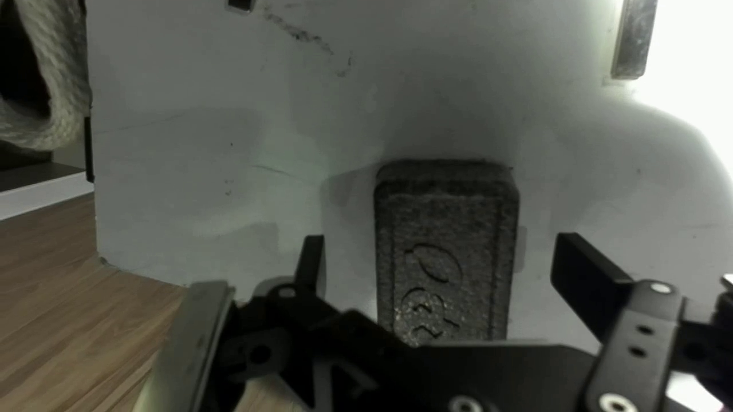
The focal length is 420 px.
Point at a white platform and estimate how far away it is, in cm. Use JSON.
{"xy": [189, 172], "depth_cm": 18.8}
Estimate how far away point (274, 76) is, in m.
0.169
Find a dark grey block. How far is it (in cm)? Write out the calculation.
Pixel: (446, 224)
Edge pixels: (375, 252), (515, 252)
Size in the image = 515 - 375 = 140 px
Actual size: about 4.8 cm
Depth = focal length * actual size / size in the image = 420 * 4.8 / 140 = 14.4 cm
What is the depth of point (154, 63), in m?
0.176
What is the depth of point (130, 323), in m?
0.565
